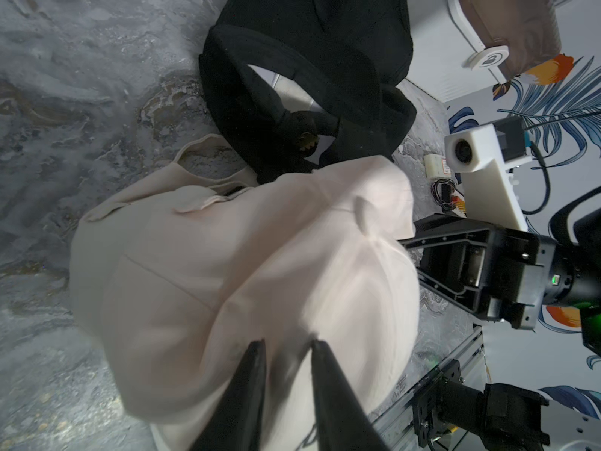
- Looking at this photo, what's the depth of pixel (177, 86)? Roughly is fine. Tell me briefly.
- 22cm, roughly.
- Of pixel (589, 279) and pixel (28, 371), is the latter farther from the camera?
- No
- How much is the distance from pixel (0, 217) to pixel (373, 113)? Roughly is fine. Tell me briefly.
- Roughly 32cm.
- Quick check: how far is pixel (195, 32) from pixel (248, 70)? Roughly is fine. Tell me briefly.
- They're about 10cm apart.
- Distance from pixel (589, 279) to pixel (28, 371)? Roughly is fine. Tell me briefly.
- About 41cm.
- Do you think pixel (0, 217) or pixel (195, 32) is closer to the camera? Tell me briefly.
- Going with pixel (0, 217).
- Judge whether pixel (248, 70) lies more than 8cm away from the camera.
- Yes
